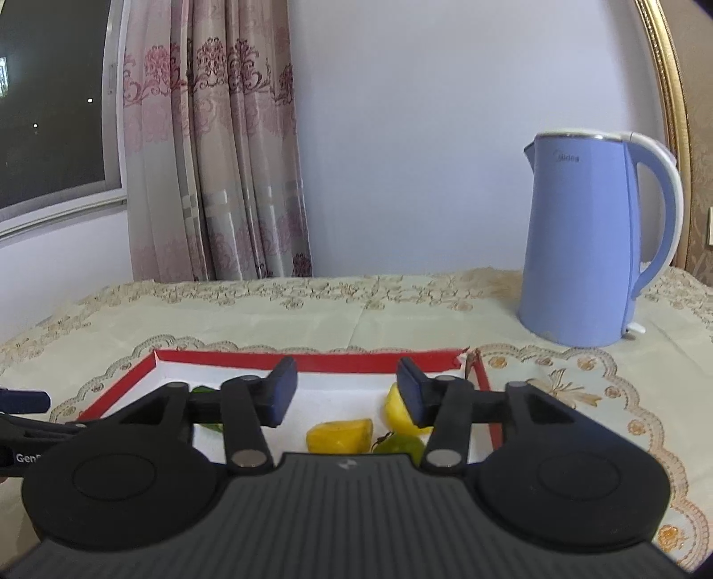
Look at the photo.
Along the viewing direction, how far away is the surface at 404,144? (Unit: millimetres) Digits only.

1072

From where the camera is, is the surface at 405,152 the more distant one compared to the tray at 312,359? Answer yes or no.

yes

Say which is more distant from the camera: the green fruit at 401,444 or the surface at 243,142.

surface at 243,142

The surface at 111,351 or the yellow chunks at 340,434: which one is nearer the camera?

yellow chunks at 340,434

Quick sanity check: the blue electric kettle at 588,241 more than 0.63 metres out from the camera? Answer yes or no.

no

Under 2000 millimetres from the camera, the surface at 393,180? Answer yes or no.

yes

